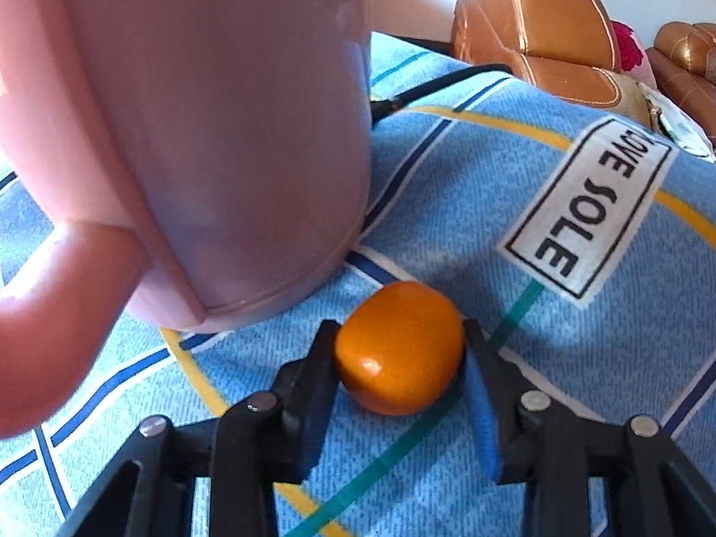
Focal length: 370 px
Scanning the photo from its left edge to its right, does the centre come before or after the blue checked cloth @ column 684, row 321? before
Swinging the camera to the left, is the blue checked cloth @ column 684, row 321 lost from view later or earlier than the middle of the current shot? earlier
